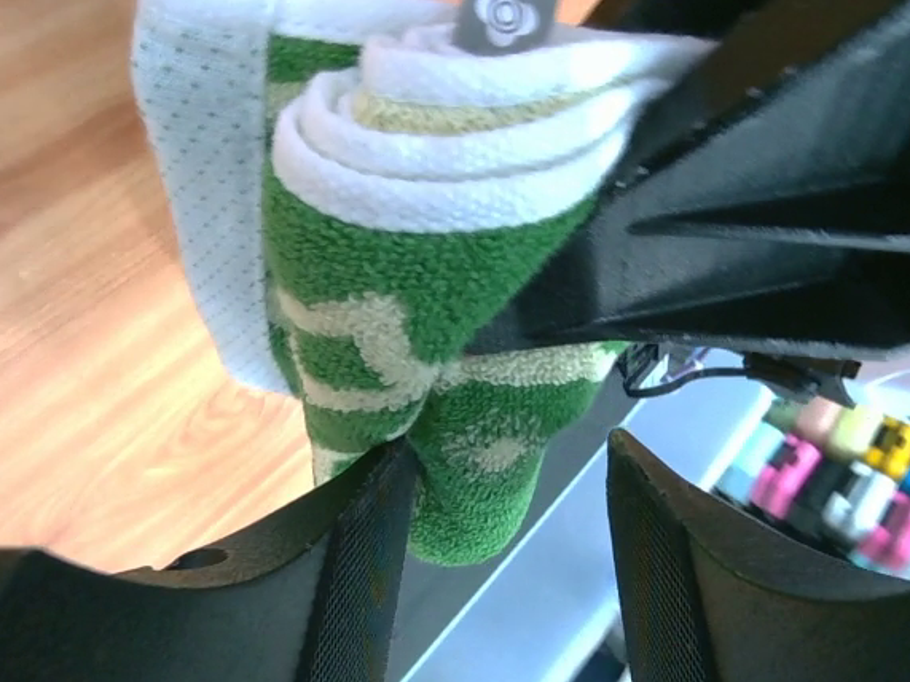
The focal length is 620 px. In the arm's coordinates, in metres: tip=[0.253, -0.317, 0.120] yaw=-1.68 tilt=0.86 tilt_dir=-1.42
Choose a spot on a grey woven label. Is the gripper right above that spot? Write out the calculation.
Grey woven label: at (509, 10)
Where the gripper would land: (257, 278)
Gap right in the picture ≈ -0.011 m (measured parallel to the ground, though from here the point appears right of the landing spot)
Gap up in the picture ≈ 0.094 m
Picture right, in the arm's axes = (cos(yaw), sin(yaw)) = (cos(-1.68), sin(-1.68)) = (-0.109, -0.994)
Picture up, in the arm's axes = (-sin(yaw), cos(yaw)) = (0.994, -0.109)
Move = gap right * picture right + gap up * picture up = -0.011 * (-0.109, -0.994) + 0.094 * (0.994, -0.109) = (0.095, 0.001) m
Target = tip + move = (0.253, -0.317) + (0.095, 0.001) = (0.348, -0.316) m
Length of the move = sqrt(0.095^2 + 0.001^2) = 0.095 m
Lined up (within 0.02 m)? 0.095 >= 0.02, so no
